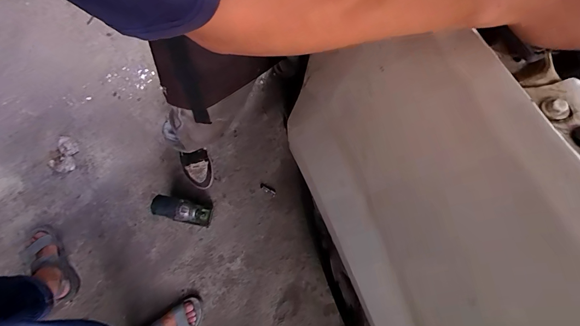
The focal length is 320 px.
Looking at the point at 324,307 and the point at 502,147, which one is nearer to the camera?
the point at 502,147

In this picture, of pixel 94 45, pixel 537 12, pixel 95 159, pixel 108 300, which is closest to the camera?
pixel 537 12

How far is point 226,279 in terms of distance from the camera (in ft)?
3.558

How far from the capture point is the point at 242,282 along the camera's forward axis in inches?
42.78

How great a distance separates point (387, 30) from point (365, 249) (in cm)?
24.9

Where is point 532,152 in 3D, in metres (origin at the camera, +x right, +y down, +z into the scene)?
(0.154, -0.007, 0.201)

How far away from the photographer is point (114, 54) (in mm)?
1274

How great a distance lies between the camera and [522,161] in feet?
0.676

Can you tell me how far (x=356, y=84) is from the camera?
366 millimetres

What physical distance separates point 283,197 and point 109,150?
27.40 inches

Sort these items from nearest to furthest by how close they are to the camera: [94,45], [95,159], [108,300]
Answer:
[108,300] → [95,159] → [94,45]

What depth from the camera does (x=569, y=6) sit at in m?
0.192

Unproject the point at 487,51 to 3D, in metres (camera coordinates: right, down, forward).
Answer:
(0.142, -0.081, 0.228)

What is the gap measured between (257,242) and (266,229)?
0.053m

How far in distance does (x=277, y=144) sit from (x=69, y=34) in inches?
38.15

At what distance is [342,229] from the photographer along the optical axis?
1.341ft

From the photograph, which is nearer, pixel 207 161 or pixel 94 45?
pixel 207 161

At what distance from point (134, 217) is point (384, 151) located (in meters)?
1.050

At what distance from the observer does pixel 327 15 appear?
236 millimetres

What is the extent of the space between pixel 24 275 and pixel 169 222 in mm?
418

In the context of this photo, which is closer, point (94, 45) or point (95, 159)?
point (95, 159)

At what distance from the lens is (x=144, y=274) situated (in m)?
1.085

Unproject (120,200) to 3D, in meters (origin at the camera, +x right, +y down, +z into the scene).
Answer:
(-0.596, 0.132, 1.110)
